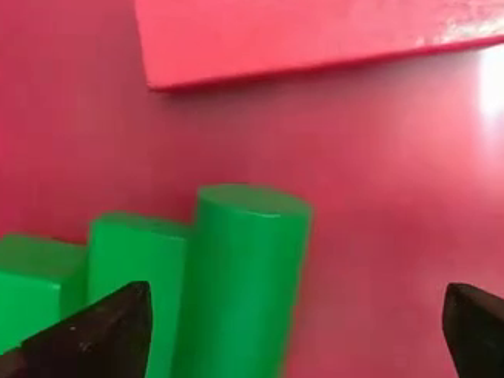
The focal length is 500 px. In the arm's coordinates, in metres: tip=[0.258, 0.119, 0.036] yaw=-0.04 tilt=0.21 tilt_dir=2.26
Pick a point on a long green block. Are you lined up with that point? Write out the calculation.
Long green block: pixel (247, 244)
Where the gripper would land: (303, 285)
Offset right in the picture ≈ -0.012 m
Offset up in the picture ≈ 0.013 m
Picture right, in the arm's axes = (cos(yaw), sin(yaw)) = (cos(-0.04), sin(-0.04)) = (0.999, -0.040)
Picture up, in the arm's axes = (-sin(yaw), cos(yaw)) = (0.040, 0.999)
Move = offset right × picture right + offset up × picture up = -0.012 × (0.999, -0.040) + 0.013 × (0.040, 0.999) = (-0.011, 0.013) m
New position = tip + move = (0.258, 0.119) + (-0.011, 0.013) = (0.247, 0.132) m
Length of the move = √((-0.011)² + 0.013²) = 0.017 m
Lined up (within 0.02 m)? 0.017 < 0.02, so yes
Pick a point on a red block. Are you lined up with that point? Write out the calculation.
Red block: pixel (330, 2)
Where the gripper would land: (303, 285)
Offset right in the picture ≈ 0.006 m
Offset up in the picture ≈ 0.068 m
Picture right, in the arm's axes = (cos(yaw), sin(yaw)) = (cos(-0.04), sin(-0.04)) = (0.999, -0.040)
Picture up, in the arm's axes = (-sin(yaw), cos(yaw)) = (0.040, 0.999)
Move = offset right × picture right + offset up × picture up = 0.006 × (0.999, -0.040) + 0.068 × (0.040, 0.999) = (0.009, 0.068) m
New position = tip + move = (0.258, 0.119) + (0.009, 0.068) = (0.267, 0.187) m
Length of the move = √(0.009² + 0.068²) = 0.069 m
Lined up (within 0.02 m)? 0.069 ≥ 0.02, so no
